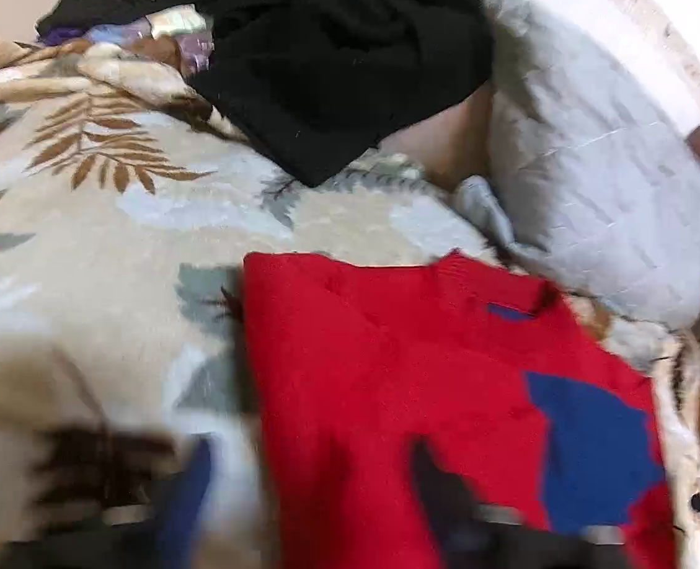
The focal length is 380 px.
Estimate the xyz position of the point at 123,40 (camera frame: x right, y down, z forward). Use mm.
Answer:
(-253, -309, 328)

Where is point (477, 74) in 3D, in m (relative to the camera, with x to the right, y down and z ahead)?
(0.161, -0.264, 0.405)

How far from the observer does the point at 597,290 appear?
1.228ft

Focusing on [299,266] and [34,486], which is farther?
[299,266]

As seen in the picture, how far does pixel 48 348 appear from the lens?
4.90 inches

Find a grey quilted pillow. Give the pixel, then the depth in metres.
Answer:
(594, 164), 0.344 metres

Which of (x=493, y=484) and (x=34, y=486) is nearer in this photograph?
(x=34, y=486)

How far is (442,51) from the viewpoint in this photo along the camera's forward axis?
368 millimetres

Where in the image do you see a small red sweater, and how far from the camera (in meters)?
(372, 399), 0.165 meters

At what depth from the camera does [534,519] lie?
15.5 centimetres

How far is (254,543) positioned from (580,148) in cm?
43.8

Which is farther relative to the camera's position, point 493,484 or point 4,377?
point 493,484

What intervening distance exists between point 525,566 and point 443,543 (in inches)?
0.87

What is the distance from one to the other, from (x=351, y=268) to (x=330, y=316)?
0.061 m

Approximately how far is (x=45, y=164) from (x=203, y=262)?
152 millimetres

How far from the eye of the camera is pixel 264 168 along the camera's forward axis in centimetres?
30.2

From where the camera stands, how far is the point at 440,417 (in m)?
0.178

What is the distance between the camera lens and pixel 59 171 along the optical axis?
0.200m

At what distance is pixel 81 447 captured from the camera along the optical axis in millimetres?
107

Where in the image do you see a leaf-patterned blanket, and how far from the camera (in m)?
(19, 237), 0.156 m
